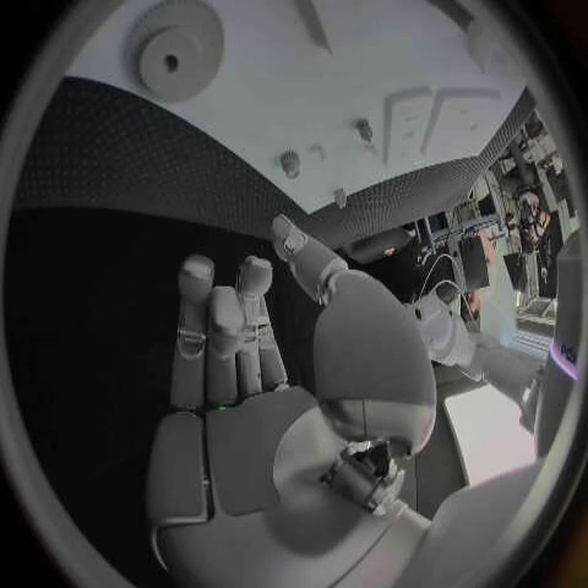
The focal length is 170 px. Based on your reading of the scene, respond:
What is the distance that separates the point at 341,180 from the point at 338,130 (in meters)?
0.103

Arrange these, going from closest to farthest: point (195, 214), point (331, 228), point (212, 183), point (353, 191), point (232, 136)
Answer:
point (232, 136) < point (212, 183) < point (195, 214) < point (353, 191) < point (331, 228)

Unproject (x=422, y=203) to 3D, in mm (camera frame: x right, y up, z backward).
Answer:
(413, 221, -384)

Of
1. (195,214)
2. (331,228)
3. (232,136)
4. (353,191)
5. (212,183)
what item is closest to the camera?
(232,136)

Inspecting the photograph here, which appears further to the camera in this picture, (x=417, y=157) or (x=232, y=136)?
(x=417, y=157)

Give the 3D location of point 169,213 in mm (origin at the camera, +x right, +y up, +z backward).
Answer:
(-172, 91, -189)

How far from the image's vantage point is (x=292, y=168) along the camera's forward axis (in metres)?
0.165

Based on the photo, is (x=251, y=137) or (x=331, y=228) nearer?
(x=251, y=137)

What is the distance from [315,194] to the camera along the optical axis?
0.269 m

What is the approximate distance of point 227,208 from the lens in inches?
9.41

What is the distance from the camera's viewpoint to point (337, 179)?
0.234 m

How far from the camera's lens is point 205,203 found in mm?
206

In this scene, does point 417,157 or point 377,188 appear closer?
point 417,157

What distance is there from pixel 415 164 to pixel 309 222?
25.9 centimetres

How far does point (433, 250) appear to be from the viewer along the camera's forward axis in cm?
95.9

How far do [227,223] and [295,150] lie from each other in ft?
0.569

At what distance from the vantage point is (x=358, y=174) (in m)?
0.229

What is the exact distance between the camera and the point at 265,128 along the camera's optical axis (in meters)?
0.125

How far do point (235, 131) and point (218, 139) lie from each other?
1.7 centimetres

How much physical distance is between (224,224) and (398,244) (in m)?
1.735

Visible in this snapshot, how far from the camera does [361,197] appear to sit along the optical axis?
0.314 m

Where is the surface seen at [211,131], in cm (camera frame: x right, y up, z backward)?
(-6.9, 11.4, -10.9)

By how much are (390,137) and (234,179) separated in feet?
0.662
